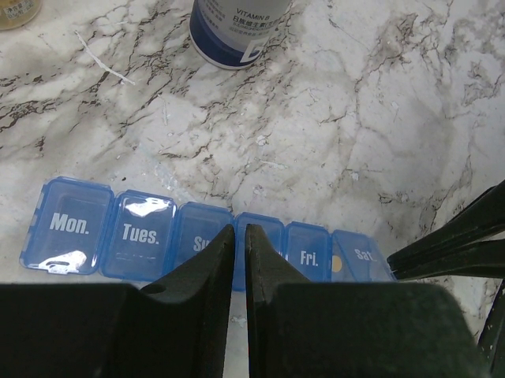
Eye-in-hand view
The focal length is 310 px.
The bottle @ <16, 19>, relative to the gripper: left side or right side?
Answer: Confirmed: left.
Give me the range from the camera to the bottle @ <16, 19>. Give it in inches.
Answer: 6.2 inches from the camera.
